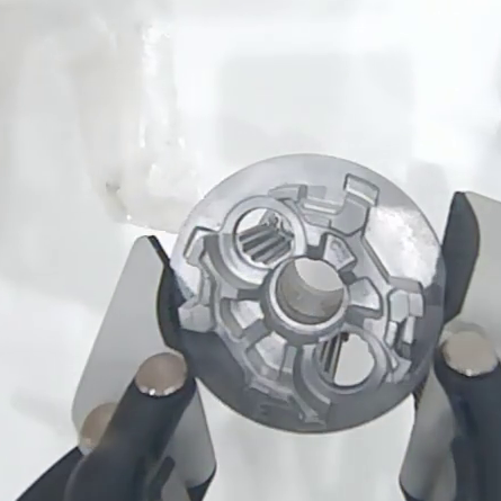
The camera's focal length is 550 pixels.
Prompt: I'm wondering whether the metal hub at x=307, y=268 is less wide than 3 centimeters. True or false?
Response: false

Prompt: If I'm looking through this camera, how far away is the metal hub at x=307, y=268 in centimeters? Leave out the unit.
Response: 10.0

